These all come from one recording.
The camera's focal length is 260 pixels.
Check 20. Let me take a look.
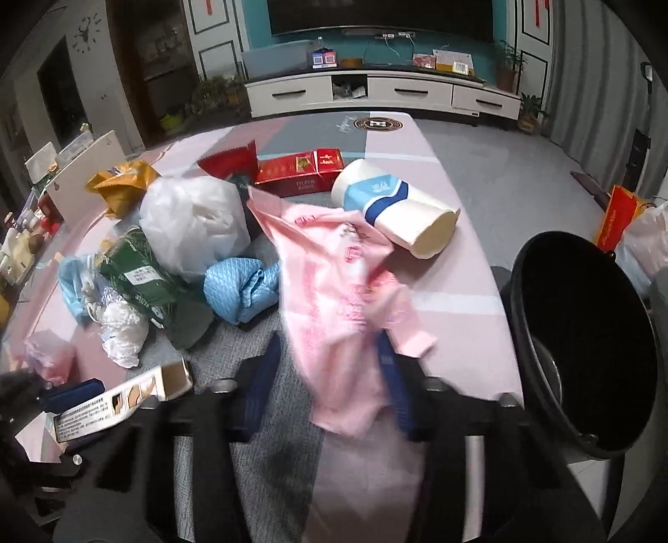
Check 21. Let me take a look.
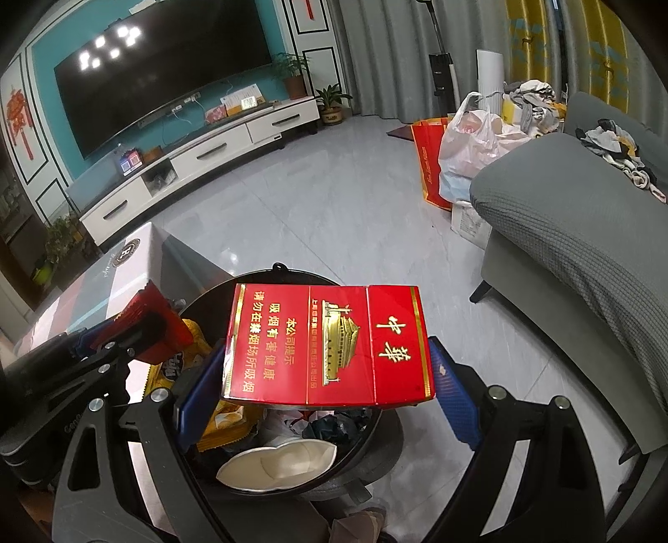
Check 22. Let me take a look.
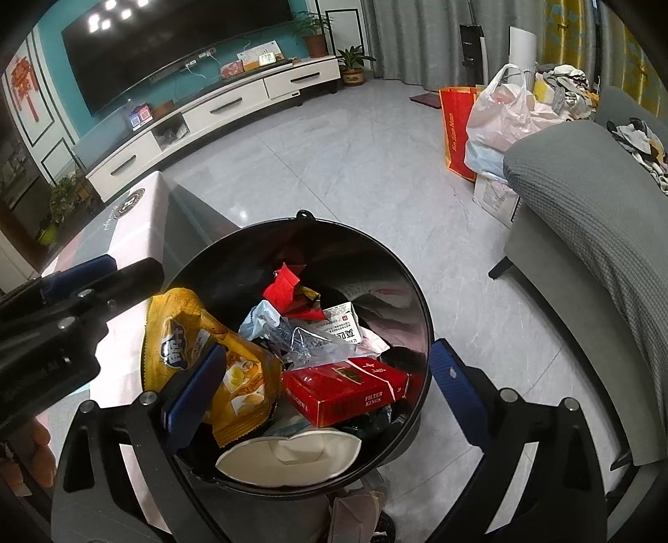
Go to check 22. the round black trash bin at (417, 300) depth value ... 0.162 metres
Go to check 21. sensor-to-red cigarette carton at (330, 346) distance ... 0.104 metres
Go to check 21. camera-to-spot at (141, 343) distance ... 0.117 metres
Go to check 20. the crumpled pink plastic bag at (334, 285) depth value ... 0.111 metres
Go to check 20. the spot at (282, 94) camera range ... 1.457 metres
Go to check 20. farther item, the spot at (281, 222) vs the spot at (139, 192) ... the spot at (139, 192)
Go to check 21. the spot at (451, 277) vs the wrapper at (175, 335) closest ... the wrapper at (175, 335)
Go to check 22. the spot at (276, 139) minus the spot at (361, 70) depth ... -0.427 metres
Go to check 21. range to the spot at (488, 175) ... 0.428 metres
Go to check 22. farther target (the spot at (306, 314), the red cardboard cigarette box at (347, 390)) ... the spot at (306, 314)
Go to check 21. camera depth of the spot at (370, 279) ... 0.797 metres
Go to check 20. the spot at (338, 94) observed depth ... 1.486 metres
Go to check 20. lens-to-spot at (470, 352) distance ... 0.136 metres
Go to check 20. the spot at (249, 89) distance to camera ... 1.420 metres
